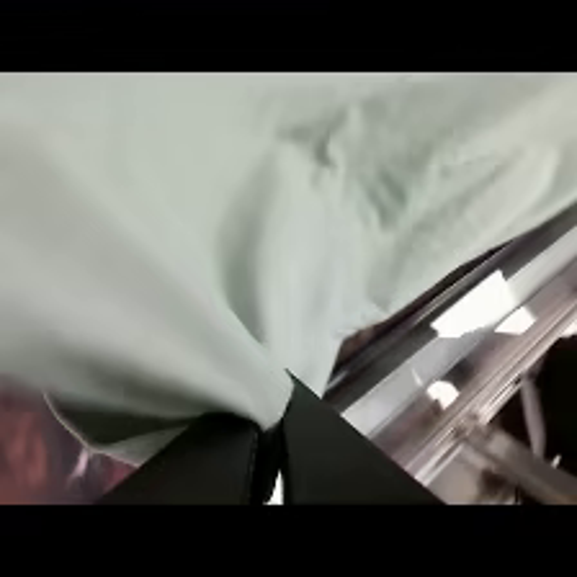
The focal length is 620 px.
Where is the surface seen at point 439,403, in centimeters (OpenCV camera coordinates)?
(16.9, 10.4, 61.5)

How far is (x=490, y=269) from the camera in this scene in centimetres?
64.6

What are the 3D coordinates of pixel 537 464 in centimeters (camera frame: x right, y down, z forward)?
(23.3, 14.5, 53.7)

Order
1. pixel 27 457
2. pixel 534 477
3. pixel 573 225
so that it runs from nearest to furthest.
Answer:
1. pixel 27 457
2. pixel 534 477
3. pixel 573 225

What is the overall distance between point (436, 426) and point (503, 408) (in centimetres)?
10.5

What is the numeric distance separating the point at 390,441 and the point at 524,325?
238 mm

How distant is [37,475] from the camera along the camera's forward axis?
36.6 centimetres

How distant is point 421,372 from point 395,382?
37 millimetres

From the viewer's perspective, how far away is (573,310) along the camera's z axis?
0.749 metres

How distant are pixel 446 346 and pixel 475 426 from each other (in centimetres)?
8.4

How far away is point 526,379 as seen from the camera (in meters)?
0.683

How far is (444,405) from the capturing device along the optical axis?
0.622m

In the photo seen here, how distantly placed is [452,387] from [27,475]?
1.377 feet

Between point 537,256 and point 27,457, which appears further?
point 537,256

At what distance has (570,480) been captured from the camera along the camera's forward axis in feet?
1.678

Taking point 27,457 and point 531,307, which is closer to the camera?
point 27,457

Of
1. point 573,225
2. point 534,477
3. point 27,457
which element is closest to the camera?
point 27,457

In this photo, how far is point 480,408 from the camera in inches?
24.91

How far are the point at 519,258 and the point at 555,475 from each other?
24.7 cm

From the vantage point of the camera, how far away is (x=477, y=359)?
648 mm

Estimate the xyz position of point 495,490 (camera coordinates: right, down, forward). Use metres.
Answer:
(0.255, 0.216, 0.695)

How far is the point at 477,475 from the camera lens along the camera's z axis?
0.667 meters
